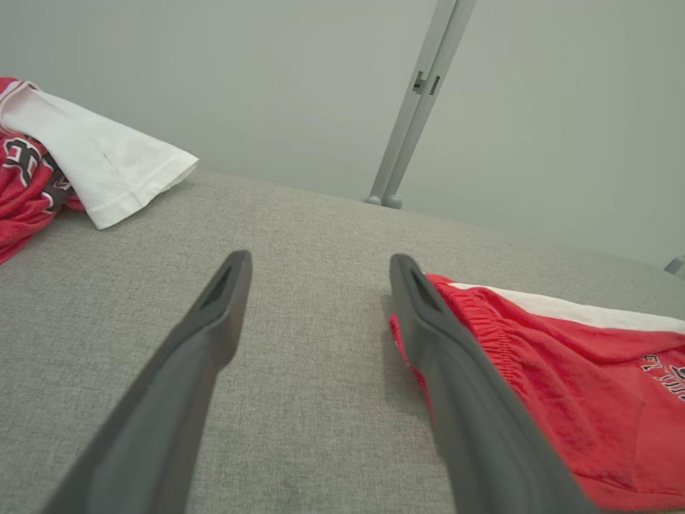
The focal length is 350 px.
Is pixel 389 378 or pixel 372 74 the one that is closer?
pixel 389 378

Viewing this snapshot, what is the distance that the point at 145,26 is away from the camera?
508 millimetres

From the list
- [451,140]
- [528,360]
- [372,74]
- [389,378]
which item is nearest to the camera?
[528,360]

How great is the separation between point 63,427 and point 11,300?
91 mm

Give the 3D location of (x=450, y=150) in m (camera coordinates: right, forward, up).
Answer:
(0.223, 0.734, 0.222)

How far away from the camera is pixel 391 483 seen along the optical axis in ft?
0.573

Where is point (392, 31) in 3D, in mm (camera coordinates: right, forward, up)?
(85, 575, 380)

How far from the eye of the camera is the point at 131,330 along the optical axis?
191mm

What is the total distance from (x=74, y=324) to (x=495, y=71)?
748 mm

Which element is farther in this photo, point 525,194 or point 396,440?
point 525,194

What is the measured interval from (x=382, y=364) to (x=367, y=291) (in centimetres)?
6.6

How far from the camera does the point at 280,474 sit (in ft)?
0.532

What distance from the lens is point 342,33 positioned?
1.850 feet

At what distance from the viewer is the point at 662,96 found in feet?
2.395

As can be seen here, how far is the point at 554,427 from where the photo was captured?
19.0cm

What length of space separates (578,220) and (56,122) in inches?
40.62

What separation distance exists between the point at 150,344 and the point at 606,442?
0.258 metres

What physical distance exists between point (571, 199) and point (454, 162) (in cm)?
32.6

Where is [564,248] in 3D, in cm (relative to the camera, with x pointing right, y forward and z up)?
(30.3, 50.1, 1.2)

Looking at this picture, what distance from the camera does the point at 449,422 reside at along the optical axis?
2.64 inches

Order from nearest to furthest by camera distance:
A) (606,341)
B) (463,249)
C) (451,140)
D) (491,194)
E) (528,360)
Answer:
(528,360)
(606,341)
(463,249)
(451,140)
(491,194)

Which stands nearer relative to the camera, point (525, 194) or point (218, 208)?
point (218, 208)

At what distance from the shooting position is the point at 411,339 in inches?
3.32
